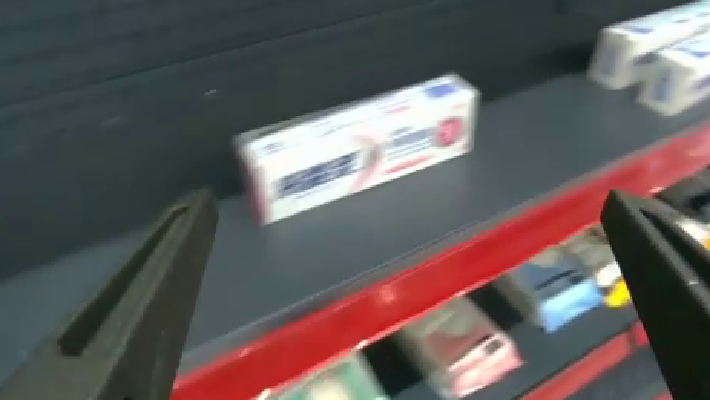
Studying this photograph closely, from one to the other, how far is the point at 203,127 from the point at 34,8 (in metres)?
0.166

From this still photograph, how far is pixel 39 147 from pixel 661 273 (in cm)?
54.0

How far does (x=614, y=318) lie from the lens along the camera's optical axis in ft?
2.591

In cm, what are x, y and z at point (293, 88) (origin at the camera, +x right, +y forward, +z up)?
(-6.7, 56.7, 12.2)

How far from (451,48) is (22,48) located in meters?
0.441

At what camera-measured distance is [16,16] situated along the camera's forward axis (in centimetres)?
43.5

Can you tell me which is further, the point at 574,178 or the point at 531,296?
the point at 531,296

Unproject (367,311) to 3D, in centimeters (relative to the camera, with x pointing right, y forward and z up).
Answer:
(0.9, 34.4, -7.8)

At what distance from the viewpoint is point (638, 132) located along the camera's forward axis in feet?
1.481

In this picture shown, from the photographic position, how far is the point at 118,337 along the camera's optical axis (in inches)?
3.25

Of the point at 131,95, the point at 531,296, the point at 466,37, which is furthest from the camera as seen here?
the point at 531,296

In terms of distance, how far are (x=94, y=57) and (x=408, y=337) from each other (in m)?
0.546

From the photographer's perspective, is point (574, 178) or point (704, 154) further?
point (704, 154)

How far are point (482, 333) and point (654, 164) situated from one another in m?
0.381

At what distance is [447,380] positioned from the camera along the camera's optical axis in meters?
0.695

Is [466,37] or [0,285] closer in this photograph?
[0,285]

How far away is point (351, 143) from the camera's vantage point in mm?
381

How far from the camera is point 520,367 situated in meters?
0.735

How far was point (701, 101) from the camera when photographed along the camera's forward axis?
1.600 ft

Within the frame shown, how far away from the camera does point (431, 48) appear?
2.041 ft

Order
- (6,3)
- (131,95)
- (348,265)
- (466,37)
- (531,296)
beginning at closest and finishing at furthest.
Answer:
(348,265)
(6,3)
(131,95)
(466,37)
(531,296)

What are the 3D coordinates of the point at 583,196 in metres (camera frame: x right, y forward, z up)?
(0.186, 0.402, 0.002)

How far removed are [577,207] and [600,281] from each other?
1.553 ft
